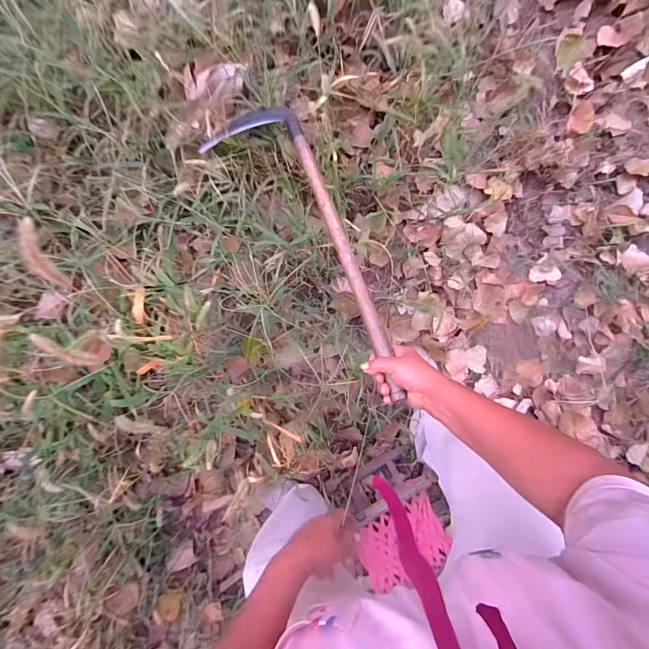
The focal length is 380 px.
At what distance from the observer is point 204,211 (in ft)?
2.561

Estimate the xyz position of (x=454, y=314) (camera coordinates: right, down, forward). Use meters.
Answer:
(0.353, -0.027, 1.033)

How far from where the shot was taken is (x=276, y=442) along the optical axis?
0.904m

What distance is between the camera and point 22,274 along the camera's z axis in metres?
0.901

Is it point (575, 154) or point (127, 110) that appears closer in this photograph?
point (127, 110)

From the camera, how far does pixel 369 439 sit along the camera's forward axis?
105.0 cm

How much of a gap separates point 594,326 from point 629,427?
0.322m

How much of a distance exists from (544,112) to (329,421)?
0.980 metres

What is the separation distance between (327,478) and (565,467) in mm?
749

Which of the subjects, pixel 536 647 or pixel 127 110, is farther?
pixel 127 110

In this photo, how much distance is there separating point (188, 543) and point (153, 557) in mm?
96

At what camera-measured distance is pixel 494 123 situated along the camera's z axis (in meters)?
0.988

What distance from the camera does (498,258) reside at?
1.034 metres

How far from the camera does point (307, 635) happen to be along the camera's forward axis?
0.330 m

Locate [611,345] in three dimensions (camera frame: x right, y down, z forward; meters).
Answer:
(0.797, 0.059, 1.057)

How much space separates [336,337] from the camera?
99.1 cm

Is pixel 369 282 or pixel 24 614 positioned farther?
pixel 24 614

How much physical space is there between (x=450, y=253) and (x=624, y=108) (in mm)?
615

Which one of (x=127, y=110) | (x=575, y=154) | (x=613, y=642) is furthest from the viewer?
(x=575, y=154)

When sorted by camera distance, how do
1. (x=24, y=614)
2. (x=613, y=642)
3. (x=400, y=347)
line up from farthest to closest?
(x=24, y=614) > (x=400, y=347) > (x=613, y=642)

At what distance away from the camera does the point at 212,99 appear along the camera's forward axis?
2.301ft

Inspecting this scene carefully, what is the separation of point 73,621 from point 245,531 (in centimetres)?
41.3

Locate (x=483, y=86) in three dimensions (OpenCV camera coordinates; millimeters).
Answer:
(421, -629, 1008)
